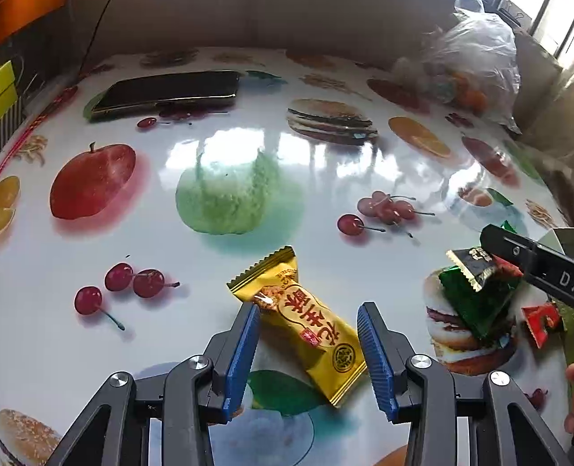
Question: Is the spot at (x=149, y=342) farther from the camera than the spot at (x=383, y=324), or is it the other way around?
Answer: The spot at (x=149, y=342), it's more distant.

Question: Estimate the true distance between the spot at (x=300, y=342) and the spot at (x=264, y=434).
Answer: It comes to 0.050 meters.

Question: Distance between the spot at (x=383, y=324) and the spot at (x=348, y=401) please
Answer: About 0.055 meters, straight-line.

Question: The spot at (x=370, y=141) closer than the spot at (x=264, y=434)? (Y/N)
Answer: N

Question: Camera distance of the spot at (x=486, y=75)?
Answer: Somewhere near 0.281 meters.

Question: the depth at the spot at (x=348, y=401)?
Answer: 0.117 meters.

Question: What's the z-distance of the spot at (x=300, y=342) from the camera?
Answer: I'd estimate 0.119 meters.

